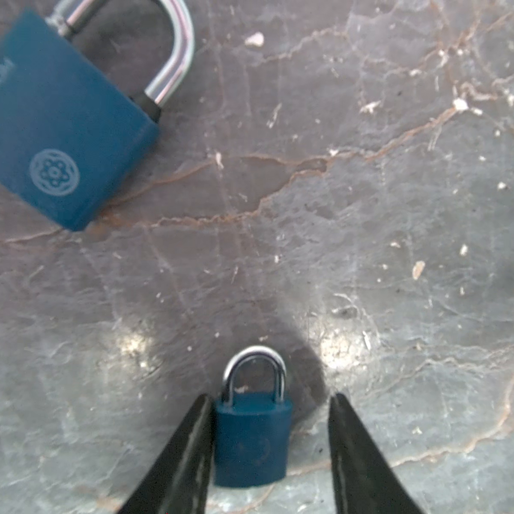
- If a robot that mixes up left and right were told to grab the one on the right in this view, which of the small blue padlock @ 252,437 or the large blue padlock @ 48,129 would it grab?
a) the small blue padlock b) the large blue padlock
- b
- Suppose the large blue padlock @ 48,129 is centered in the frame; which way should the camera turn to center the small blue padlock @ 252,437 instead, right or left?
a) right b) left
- a
